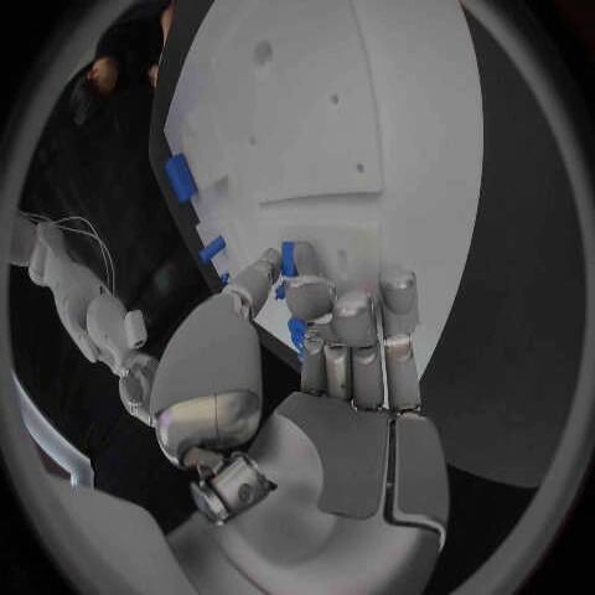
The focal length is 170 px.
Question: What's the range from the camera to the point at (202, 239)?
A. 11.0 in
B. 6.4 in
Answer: A.

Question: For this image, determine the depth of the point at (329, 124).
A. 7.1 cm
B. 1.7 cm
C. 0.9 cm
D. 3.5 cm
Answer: A.

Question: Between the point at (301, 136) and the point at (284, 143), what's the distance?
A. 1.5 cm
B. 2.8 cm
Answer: A.

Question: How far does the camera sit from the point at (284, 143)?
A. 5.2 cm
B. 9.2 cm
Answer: B.

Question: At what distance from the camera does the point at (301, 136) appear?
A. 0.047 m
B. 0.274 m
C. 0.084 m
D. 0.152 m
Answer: C.

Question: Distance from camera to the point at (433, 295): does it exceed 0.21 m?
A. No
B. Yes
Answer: A.

